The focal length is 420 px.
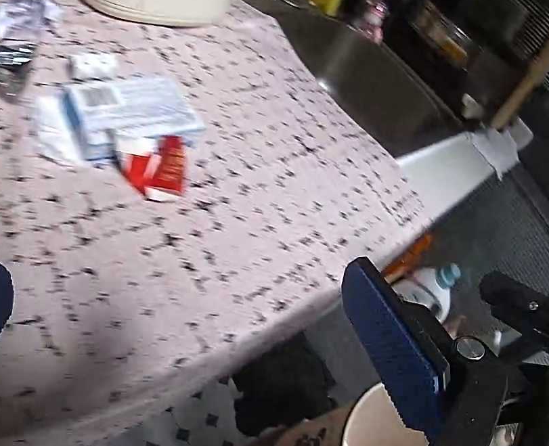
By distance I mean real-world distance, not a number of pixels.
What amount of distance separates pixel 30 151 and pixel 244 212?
0.180 meters

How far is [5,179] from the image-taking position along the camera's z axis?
0.248 m

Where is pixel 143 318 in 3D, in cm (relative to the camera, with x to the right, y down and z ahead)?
(-8.1, 6.3, 25.3)

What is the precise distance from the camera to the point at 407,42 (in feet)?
2.469

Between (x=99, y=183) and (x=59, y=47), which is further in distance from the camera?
(x=59, y=47)

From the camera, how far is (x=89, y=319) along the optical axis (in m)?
0.234

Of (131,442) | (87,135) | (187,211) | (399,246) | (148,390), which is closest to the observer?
(148,390)

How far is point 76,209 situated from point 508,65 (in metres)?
0.731

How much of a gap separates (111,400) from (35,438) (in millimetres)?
51

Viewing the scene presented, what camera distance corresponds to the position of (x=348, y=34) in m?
0.757

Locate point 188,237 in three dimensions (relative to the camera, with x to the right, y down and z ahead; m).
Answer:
(-0.063, 0.011, 0.305)

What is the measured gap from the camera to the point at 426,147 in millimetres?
577

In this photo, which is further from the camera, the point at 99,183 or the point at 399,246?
the point at 399,246

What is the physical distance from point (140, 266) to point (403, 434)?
64.1 centimetres

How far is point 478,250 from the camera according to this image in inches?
39.53

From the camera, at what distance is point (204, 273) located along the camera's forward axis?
0.295m

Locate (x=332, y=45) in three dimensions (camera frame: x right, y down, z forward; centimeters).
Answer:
(12.4, -33.3, 75.1)

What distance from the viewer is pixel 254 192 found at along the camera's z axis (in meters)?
0.364

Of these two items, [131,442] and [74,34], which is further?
[131,442]

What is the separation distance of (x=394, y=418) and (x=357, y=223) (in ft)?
1.556

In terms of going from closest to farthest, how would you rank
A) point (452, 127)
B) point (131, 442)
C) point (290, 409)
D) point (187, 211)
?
1. point (187, 211)
2. point (452, 127)
3. point (131, 442)
4. point (290, 409)

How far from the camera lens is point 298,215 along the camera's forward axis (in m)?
0.376

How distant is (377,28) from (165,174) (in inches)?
20.36
